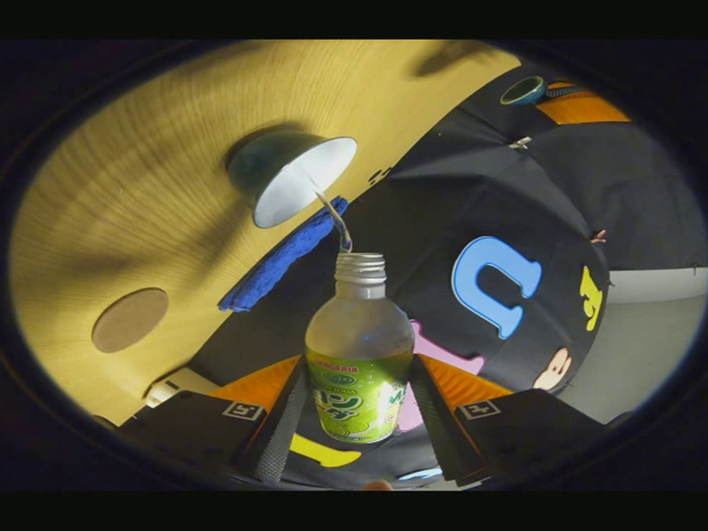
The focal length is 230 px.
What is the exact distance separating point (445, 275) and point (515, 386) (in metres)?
0.431

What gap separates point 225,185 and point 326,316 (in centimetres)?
12.7

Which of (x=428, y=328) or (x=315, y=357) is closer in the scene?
(x=315, y=357)

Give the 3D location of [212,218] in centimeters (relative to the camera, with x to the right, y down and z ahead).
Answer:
(-11.5, -4.6, 14.8)

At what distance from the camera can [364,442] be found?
0.107 meters

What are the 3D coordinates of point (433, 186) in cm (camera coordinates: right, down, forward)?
(21.8, -25.6, 55.7)

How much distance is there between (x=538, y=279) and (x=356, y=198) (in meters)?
0.571

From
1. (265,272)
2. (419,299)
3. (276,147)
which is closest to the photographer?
(276,147)

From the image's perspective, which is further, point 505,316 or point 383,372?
point 505,316

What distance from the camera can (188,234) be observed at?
13.2cm

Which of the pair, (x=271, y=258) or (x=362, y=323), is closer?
(x=362, y=323)

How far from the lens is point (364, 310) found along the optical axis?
112 mm

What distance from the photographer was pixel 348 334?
106 mm

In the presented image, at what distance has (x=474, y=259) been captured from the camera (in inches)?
18.94

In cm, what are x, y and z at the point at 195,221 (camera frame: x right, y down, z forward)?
(-11.8, -4.0, 13.0)

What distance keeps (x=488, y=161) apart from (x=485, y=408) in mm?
729

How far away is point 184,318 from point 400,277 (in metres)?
0.417

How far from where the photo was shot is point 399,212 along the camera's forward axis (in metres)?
0.529

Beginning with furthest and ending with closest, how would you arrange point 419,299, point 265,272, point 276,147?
point 419,299, point 265,272, point 276,147

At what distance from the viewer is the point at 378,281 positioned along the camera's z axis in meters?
0.117

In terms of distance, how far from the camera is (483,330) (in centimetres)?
43.6

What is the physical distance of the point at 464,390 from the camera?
0.265 feet

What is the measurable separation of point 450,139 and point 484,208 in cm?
27.5
